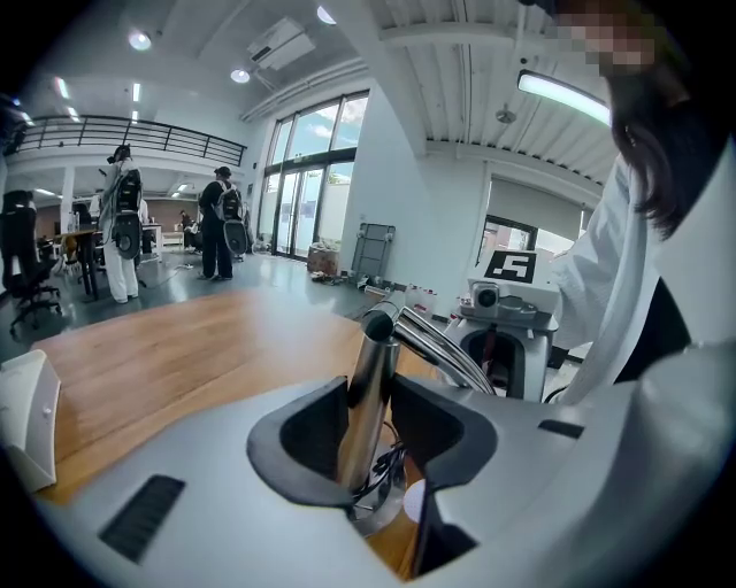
[INFO] proximity winner point (258, 275) vs point (311, 165): Point (258, 275).
[INFO] depth excess of point (254, 162) over point (396, 229): 4 ft.
[INFO] point (396, 229) to point (411, 287) straight line: 3 ft.
[INFO] point (411, 287) z distance from camera: 9 ft.
[INFO] point (314, 139) observed depth: 11 ft.
[INFO] point (321, 183) distance from viewpoint: 12 ft.
[INFO] range point (321, 183) to point (311, 165): 2 ft.
